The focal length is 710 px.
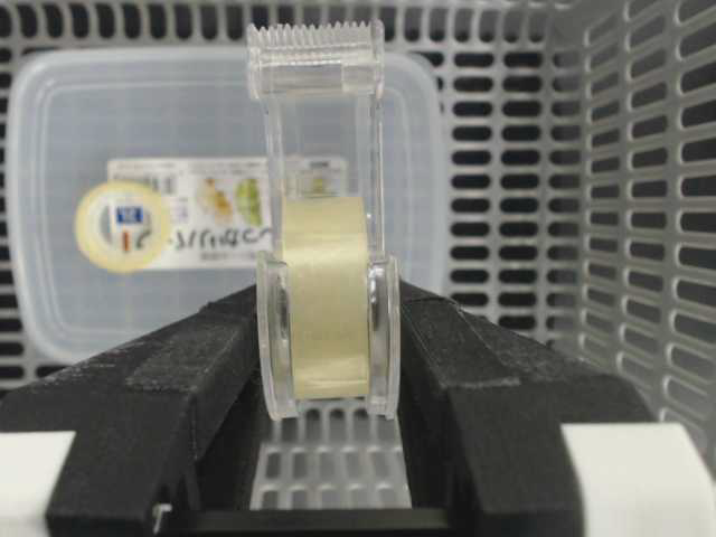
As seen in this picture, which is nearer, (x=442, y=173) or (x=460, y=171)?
(x=442, y=173)

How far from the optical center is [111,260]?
33.9 cm

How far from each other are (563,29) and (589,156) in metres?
0.078

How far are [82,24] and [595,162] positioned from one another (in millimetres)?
310

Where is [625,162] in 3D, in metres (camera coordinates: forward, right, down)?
(0.378, 0.149, -0.054)

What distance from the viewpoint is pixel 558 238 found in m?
0.438

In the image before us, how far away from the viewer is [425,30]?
42.3 cm

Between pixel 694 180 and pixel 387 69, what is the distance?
0.155 metres

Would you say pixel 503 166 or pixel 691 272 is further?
pixel 503 166

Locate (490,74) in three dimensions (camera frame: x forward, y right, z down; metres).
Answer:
(0.427, 0.087, -0.114)

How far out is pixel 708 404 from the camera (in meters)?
0.318

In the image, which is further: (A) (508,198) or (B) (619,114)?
(A) (508,198)

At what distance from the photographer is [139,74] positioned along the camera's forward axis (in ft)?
1.117

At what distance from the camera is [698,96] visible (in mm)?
316

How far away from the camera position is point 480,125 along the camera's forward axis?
1.427 feet

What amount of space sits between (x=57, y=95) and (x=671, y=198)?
11.72 inches

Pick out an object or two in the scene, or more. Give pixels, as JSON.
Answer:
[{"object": "clear container", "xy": [67, 224]}, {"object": "tape dispenser", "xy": [326, 224]}]

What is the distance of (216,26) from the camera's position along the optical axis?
0.415m
